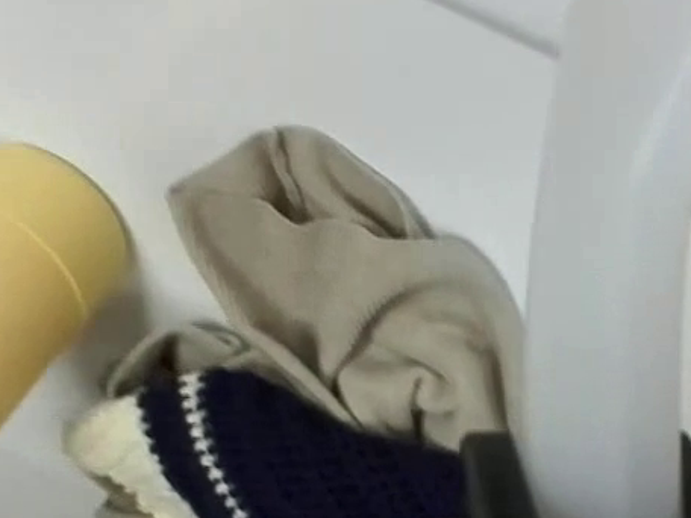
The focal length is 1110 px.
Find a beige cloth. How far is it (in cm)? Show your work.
Pixel: (365, 302)
Edge pixels: (311, 400), (350, 153)
Apparent span = √((350 − 311)² + (400 − 153)²) = 250 px
True span ≈ 11.1 cm
Distance = focal length × true span / apparent span = 1110 × 11.1 / 250 = 49.3 cm
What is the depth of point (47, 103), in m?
0.510
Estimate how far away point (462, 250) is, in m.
0.460
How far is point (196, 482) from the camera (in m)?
0.502
